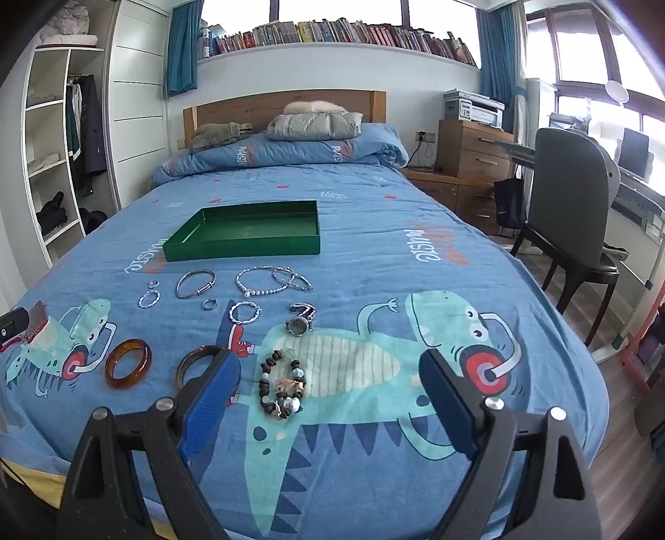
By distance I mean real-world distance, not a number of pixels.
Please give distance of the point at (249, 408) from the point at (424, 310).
23.7 centimetres.
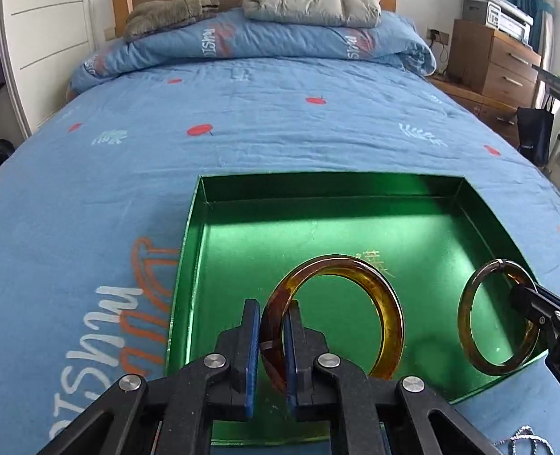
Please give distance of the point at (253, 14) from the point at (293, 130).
77.2 centimetres.
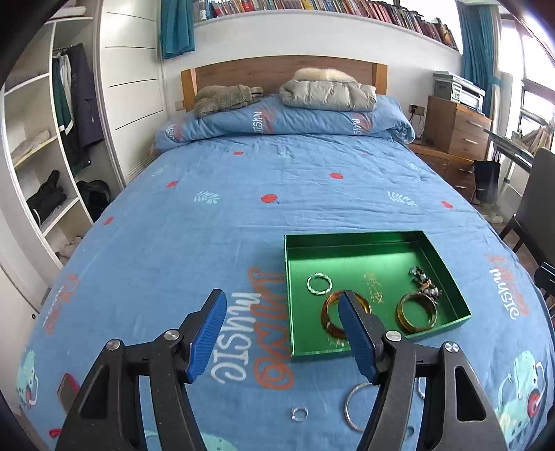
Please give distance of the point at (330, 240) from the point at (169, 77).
185.1 centimetres.
